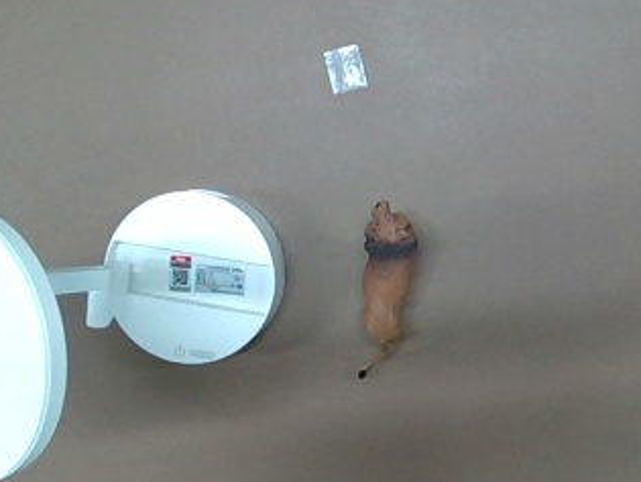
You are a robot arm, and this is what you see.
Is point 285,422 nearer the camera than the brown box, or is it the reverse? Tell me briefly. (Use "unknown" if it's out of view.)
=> unknown
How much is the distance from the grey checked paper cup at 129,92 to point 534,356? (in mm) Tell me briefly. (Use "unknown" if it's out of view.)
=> unknown
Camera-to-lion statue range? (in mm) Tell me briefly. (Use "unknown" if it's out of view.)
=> The lion statue is at a depth of 500 millimetres.
